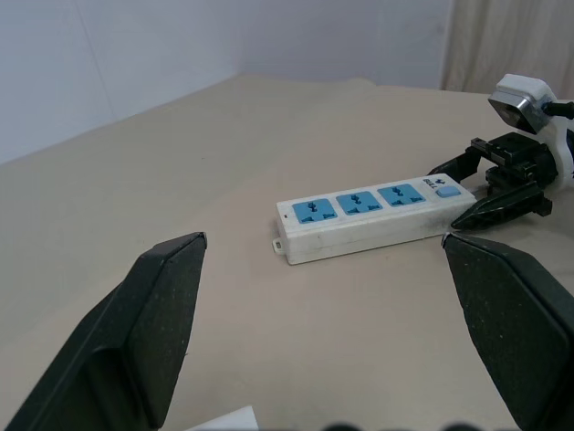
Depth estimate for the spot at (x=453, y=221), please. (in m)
0.317m.

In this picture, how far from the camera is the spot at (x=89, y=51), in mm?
619mm.

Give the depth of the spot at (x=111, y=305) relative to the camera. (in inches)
2.5in.

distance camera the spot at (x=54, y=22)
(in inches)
22.2in.

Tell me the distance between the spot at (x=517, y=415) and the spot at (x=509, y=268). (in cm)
3.0cm.

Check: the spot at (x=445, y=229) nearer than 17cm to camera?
Nope.

